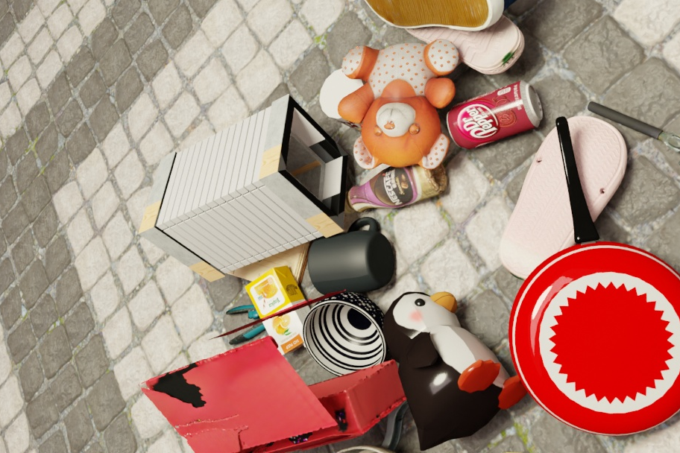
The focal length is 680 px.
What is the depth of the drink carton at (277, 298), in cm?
100.8
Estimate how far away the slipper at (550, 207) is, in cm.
82.8
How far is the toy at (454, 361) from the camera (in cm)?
83.7
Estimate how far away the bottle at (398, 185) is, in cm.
96.2
